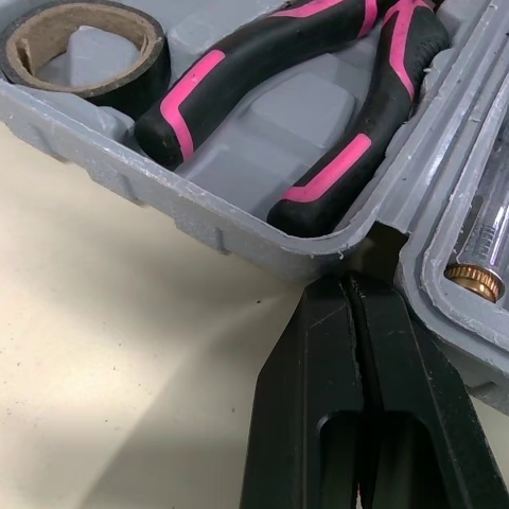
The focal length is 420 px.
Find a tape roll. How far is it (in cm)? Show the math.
Location: (82, 41)
Opposite edges: (8, 26), (170, 73)
Size in pixels = sqrt((170 - 8)^2 + (73 - 26)^2) = 169 px
Actual size ≈ 4.4 cm
Depth = focal length * actual size / size in pixels = 420 * 4.4 / 169 = 10.9 cm
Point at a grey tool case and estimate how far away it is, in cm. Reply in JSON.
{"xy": [134, 176], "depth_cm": 9.3}
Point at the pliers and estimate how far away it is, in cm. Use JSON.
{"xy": [281, 64], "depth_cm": 12.5}
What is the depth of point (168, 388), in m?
0.089
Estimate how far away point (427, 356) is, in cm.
6.7
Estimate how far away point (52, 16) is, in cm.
11.8
